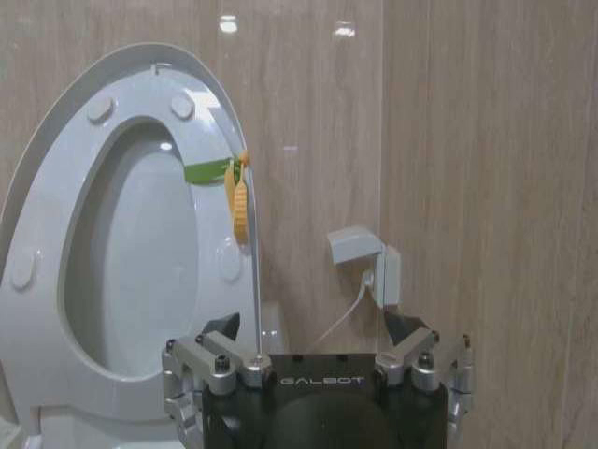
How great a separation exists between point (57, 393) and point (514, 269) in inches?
24.89

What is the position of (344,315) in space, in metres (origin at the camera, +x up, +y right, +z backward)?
(-0.172, 0.113, -0.797)

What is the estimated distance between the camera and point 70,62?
0.74 meters

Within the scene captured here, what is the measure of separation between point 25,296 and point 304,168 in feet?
1.86

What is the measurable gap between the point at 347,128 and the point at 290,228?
24.6 centimetres

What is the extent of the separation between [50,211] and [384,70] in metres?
0.75

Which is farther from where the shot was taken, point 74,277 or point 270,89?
point 270,89

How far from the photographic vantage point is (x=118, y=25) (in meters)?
0.75

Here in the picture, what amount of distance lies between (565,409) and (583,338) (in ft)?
0.21

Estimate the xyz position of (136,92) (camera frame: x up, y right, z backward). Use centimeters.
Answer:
(16.9, -27.2, -49.9)

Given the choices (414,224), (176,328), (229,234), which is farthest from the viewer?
(414,224)

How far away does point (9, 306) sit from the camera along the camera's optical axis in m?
0.41

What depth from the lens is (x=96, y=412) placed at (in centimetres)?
43.7

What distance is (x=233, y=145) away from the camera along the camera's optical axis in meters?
0.47

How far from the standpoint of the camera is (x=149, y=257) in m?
0.50

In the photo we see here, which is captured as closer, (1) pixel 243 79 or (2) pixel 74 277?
(2) pixel 74 277

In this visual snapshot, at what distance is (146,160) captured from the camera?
0.51 meters

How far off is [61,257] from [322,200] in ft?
1.79

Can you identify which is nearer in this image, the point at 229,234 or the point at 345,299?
the point at 229,234

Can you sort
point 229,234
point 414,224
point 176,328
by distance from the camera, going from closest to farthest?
point 229,234 < point 176,328 < point 414,224

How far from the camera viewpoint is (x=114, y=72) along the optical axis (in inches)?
20.82

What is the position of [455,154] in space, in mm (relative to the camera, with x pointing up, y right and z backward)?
(95, 266, -521)

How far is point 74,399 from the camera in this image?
0.43 m
